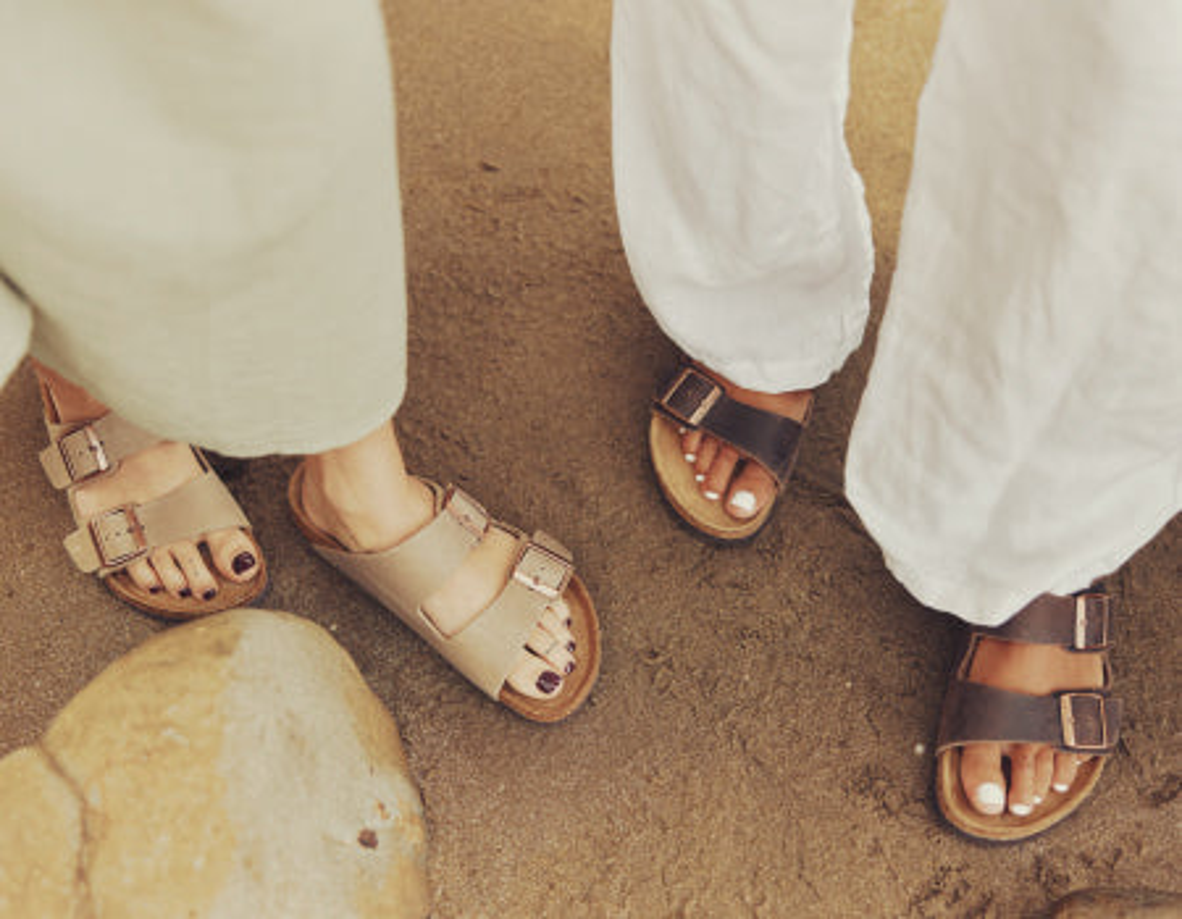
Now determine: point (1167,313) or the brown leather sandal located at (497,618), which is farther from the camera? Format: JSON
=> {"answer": "brown leather sandal located at (497,618)"}
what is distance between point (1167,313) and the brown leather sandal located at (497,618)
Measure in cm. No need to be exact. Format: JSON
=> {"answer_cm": 42}
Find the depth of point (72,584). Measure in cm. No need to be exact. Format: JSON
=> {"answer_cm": 90}
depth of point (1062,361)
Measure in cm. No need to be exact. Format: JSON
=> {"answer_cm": 71}
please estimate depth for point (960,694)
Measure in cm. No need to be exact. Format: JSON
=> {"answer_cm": 87}
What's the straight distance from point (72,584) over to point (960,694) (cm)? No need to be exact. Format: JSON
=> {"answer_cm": 56}
